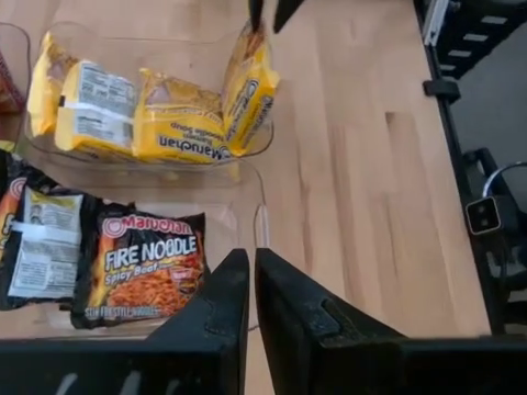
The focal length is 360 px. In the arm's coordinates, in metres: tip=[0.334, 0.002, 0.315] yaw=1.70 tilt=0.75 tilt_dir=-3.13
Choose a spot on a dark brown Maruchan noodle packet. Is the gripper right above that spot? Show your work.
Dark brown Maruchan noodle packet: pixel (143, 264)
Going straight down, the gripper lands at: (201, 325)
Offset right in the picture ≈ -0.064 m
Offset up in the picture ≈ 0.054 m
Picture right, in the arm's axes = (cos(yaw), sin(yaw)) = (cos(1.70), sin(1.70)) = (-0.129, 0.992)
Picture up, in the arm's axes = (-sin(yaw), cos(yaw)) = (-0.992, -0.129)
Move = offset right × picture right + offset up × picture up = -0.064 × (-0.129, 0.992) + 0.054 × (-0.992, -0.129) = (-0.045, -0.070) m
New position = tip + move = (0.334, 0.002) + (-0.045, -0.070) = (0.289, -0.068) m
Length of the move = √((-0.045)² + (-0.070)²) = 0.083 m
Lined up (within 0.02 m)? 0.083 ≥ 0.02, so no
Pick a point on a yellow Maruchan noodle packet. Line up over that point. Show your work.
Yellow Maruchan noodle packet: pixel (253, 78)
Going straight down, the gripper lands at: (201, 325)
Offset right in the picture ≈ 0.037 m
Offset up in the picture ≈ 0.226 m
Picture right, in the arm's axes = (cos(yaw), sin(yaw)) = (cos(1.70), sin(1.70)) = (-0.129, 0.992)
Picture up, in the arm's axes = (-sin(yaw), cos(yaw)) = (-0.992, -0.129)
Move = offset right × picture right + offset up × picture up = 0.037 × (-0.129, 0.992) + 0.226 × (-0.992, -0.129) = (-0.229, 0.008) m
New position = tip + move = (0.334, 0.002) + (-0.229, 0.008) = (0.105, 0.010) m
Length of the move = √((-0.229)² + 0.008²) = 0.229 m
Already lined up (within 0.02 m)? 0.229 ≥ 0.02, so no
